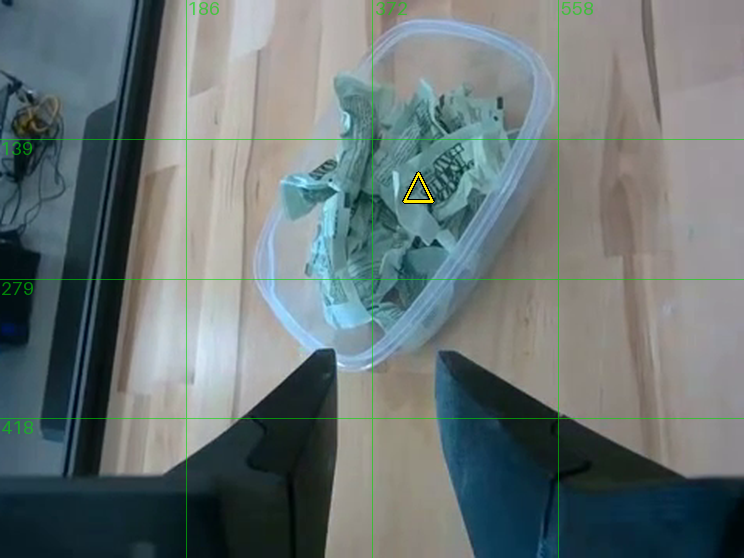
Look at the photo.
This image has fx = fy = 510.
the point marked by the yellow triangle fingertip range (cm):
11.2
